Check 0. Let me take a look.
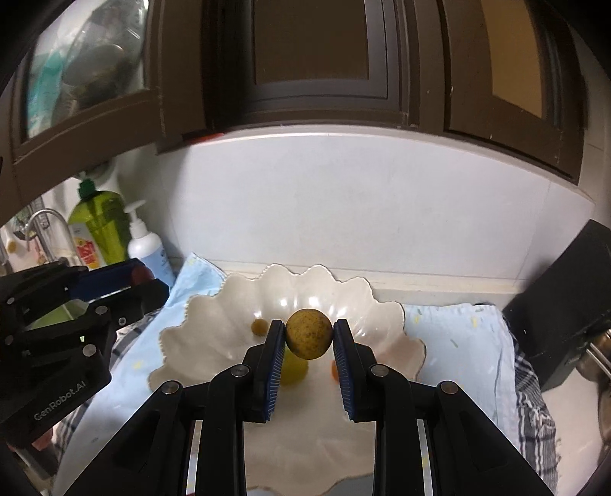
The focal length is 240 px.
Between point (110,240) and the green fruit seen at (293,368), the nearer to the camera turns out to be the green fruit seen at (293,368).
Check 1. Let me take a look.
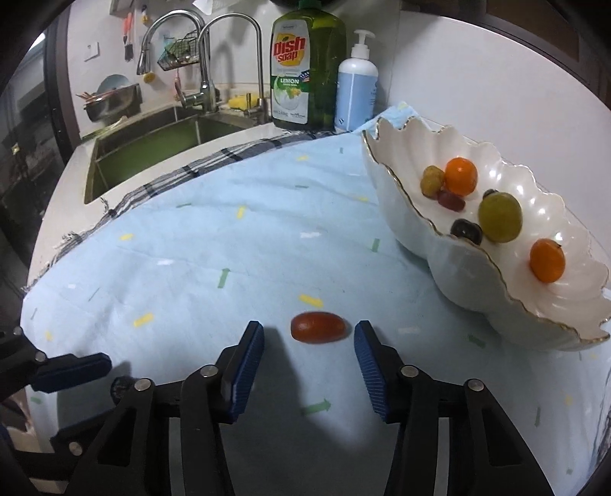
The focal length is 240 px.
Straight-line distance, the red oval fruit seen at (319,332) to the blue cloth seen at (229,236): 4.0 inches.
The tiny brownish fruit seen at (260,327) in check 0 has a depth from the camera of 11.9 inches.
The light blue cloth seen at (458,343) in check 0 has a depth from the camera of 10.5 inches.
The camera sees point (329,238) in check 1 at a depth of 6.9 inches.
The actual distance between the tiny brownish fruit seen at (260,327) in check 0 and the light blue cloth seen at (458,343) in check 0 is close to 10.9 inches.
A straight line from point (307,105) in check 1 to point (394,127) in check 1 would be 6.7 inches long.
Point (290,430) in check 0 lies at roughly 7.8 inches from the camera.
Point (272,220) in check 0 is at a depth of 12.2 inches.
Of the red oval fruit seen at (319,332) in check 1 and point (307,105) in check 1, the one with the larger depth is point (307,105) in check 1.
